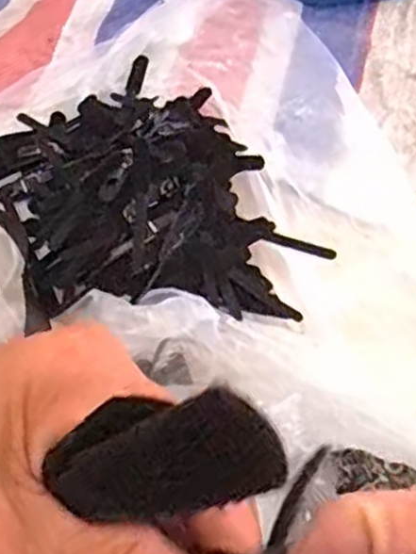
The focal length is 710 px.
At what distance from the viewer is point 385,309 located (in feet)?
2.45

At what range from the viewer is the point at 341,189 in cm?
78.4

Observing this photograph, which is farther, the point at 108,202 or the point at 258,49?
the point at 258,49

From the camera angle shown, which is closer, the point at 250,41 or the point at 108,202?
the point at 108,202

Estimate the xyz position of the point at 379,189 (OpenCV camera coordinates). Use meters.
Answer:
(0.182, -0.096, 0.790)

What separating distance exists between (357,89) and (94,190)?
34.1 cm

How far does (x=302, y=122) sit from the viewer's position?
79.8 cm

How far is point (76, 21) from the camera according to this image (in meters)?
0.82

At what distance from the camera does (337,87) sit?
0.81 m

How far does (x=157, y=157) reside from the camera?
0.70 metres

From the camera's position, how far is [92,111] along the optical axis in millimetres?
745

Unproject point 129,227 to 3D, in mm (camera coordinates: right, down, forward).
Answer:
(-78, -50, 700)

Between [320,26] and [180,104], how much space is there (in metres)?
0.20

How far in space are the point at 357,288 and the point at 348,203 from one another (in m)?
0.10

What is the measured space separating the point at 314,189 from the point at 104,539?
0.65 meters

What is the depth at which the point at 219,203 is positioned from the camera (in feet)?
2.38

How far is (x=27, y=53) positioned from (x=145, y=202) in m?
0.27

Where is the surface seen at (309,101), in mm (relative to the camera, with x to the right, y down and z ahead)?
(113, -198, 803)

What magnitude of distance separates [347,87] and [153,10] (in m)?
0.24

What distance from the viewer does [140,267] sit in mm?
701
